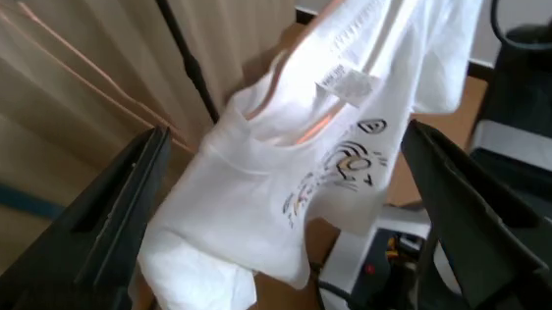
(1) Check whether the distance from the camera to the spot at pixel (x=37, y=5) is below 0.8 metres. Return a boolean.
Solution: True
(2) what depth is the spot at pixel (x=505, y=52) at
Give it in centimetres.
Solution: 54.3 centimetres, roughly.
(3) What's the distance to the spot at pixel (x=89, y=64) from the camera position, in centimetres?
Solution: It's about 66.3 centimetres away.
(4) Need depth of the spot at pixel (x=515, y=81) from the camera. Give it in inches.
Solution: I'd say 20.5 inches.
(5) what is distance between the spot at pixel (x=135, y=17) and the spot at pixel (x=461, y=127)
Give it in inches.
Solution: roughly 55.9 inches
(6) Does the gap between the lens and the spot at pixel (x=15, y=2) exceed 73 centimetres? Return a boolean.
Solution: False
